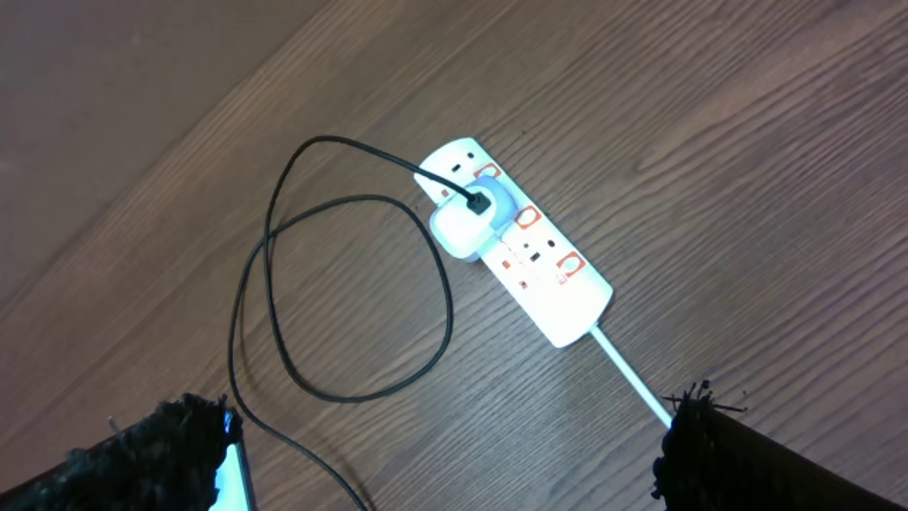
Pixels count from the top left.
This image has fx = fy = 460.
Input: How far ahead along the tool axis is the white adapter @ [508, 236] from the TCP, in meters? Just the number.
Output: 0.29
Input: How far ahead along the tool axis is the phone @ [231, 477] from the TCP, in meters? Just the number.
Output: 0.24
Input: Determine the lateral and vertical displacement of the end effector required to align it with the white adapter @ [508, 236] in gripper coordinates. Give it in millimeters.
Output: right: 48 / down: 78
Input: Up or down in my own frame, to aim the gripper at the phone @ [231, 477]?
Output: down
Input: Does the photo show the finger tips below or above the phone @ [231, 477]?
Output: above
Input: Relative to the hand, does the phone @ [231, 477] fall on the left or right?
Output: left
